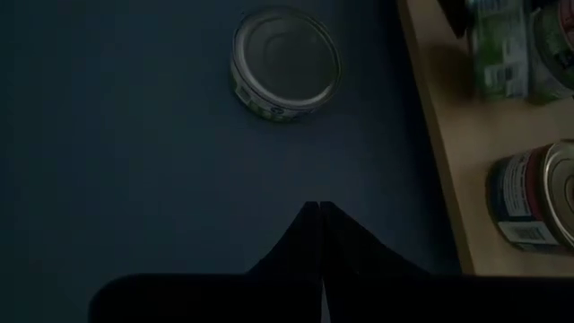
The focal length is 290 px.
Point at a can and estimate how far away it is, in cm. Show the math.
Position in the image: (285, 58)
Endpoints: (230, 64), (340, 64)
Apparent span = 340 − 230 = 110 px
Real span ≈ 8.5 cm
Depth = focal length × real span / apparent span = 290 × 8.5 / 110 = 22.4 cm
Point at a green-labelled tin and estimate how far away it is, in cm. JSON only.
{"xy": [497, 35], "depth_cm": 21.3}
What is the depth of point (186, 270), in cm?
19.1
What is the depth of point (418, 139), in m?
0.284
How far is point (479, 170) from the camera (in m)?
0.239
